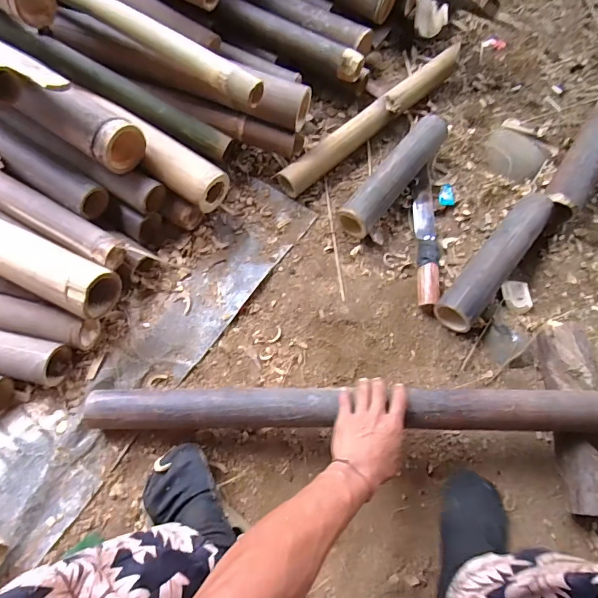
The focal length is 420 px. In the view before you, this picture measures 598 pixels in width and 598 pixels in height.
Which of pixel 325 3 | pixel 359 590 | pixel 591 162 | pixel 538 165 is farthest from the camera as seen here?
pixel 325 3

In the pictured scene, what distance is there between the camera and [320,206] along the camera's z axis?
81.6 cm

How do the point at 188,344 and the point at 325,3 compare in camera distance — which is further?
the point at 325,3

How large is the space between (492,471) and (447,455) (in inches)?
2.64

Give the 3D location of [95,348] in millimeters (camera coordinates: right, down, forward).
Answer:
(-340, 83, 698)

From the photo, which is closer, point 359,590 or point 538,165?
point 359,590

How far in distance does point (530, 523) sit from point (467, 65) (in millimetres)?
941

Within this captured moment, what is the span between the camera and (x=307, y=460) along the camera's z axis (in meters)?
0.66

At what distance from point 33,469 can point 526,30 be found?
1356 millimetres

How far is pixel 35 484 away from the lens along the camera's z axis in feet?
2.03

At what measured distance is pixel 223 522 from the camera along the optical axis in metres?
0.56

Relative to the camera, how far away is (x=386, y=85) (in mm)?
930

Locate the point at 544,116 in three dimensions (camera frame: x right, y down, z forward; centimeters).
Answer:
(53.6, -39.8, 91.0)

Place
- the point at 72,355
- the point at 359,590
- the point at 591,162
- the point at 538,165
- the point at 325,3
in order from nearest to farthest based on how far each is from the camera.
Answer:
1. the point at 359,590
2. the point at 72,355
3. the point at 591,162
4. the point at 538,165
5. the point at 325,3

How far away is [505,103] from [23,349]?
106.5 cm

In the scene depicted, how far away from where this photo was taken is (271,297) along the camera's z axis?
0.74 metres

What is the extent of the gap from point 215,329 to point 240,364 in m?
0.07

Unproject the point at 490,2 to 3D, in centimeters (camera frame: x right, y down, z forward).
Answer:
(38.6, -59.9, 84.0)

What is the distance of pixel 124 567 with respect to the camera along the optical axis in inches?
15.78

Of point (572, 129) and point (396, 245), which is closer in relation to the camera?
point (396, 245)

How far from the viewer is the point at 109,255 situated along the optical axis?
2.217 ft

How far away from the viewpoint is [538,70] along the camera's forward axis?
973mm

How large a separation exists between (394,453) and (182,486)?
30.0 centimetres
